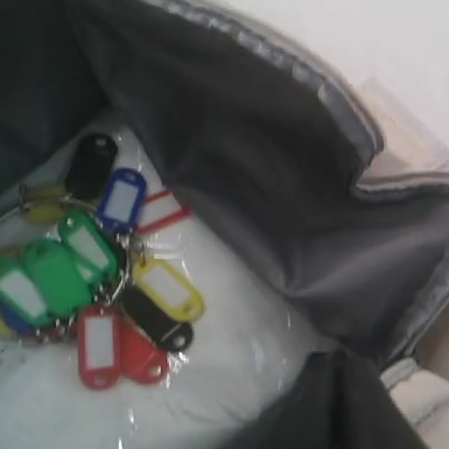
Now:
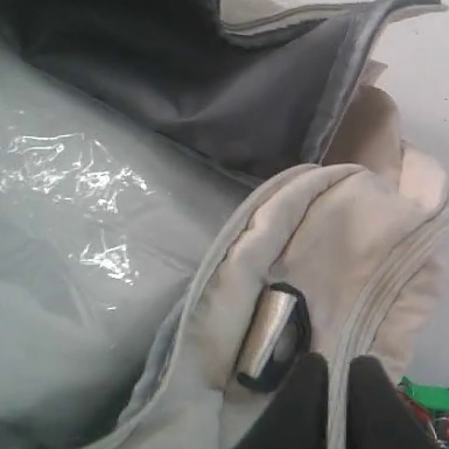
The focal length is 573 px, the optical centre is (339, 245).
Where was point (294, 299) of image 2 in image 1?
out of view
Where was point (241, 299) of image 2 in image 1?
hidden
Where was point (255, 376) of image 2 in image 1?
out of view
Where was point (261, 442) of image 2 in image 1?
on the gripper
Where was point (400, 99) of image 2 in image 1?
out of view
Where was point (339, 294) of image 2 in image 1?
out of view
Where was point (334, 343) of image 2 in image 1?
out of view
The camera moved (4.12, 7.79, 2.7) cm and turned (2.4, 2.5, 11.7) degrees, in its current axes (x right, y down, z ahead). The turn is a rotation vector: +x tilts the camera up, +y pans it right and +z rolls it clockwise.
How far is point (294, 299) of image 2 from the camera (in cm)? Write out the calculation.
Match in image 1: out of view, so can't triangulate
Depth ≈ 24.6 cm
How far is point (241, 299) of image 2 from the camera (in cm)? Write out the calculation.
Match in image 1: hidden, so can't triangulate
Depth ≈ 24.7 cm
